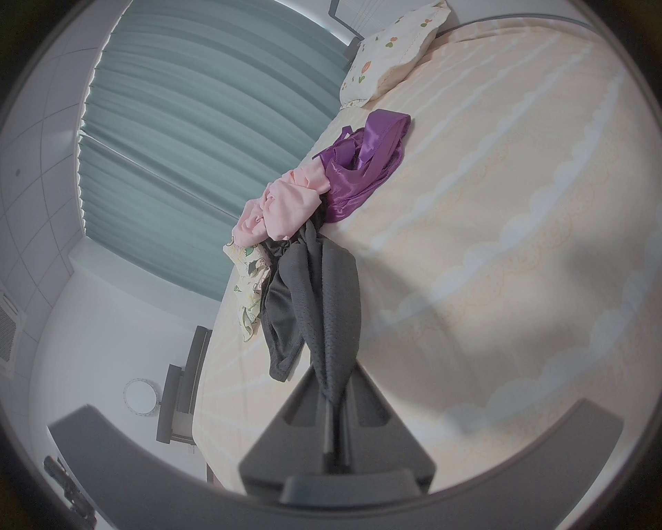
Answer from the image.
depth reading for the spot at pixel (197, 196) - 1380 mm
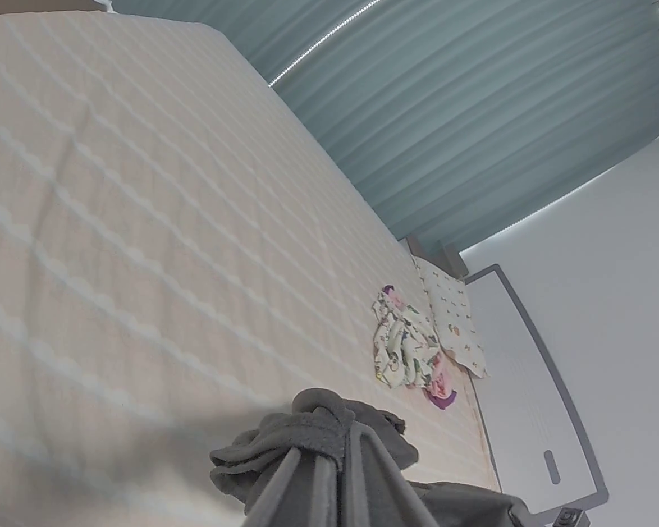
depth reading for the spot at pixel (544, 473) - 853 mm
